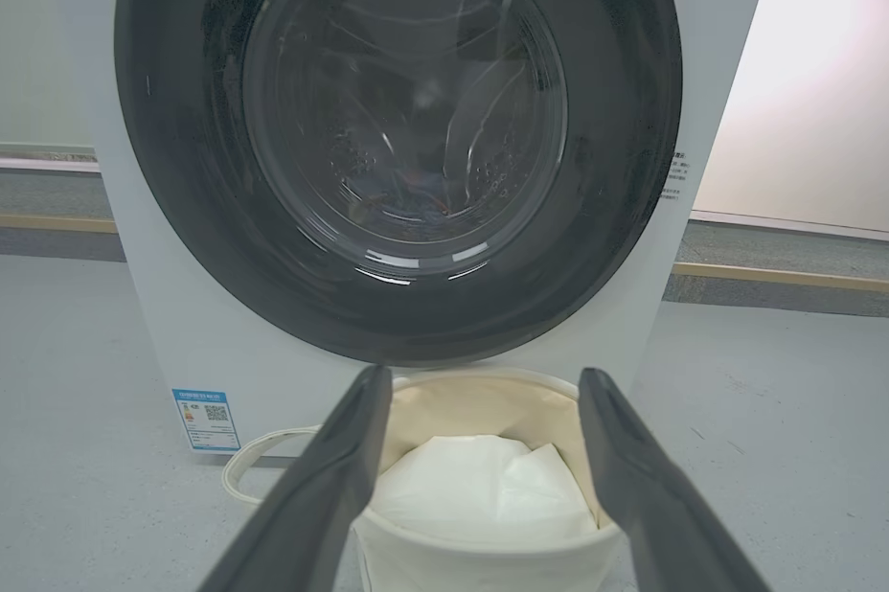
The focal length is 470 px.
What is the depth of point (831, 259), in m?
1.420
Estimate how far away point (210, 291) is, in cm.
52.1
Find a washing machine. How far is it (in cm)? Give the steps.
Position in the image: (401, 166)
Edge pixels: (116, 223), (685, 223)
Size in the image = 685 − 116 = 569 px
True size ≈ 59.3 cm
Depth = focal length × true size / size in the image = 470 × 59.3 / 569 = 49.0 cm
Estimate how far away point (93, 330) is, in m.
0.961
